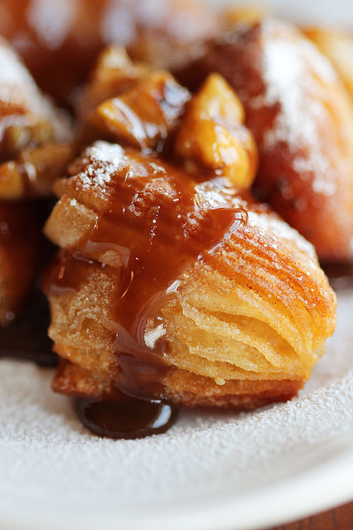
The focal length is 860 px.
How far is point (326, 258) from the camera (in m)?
0.179
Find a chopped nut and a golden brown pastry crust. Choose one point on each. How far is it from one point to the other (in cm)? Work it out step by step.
Chopped nut: pixel (217, 134), depth ≈ 15.1 cm
Golden brown pastry crust: pixel (204, 301), depth ≈ 13.5 cm
Gap across the image ≈ 2.9 cm
Depth gap = 15.1 - 13.5 = 1.6 cm
Total distance = √(gap across the image² + depth gap²) = √(2.9² + 1.6²) = 3.3 cm
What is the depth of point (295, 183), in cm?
16.9
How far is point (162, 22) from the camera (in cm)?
22.0
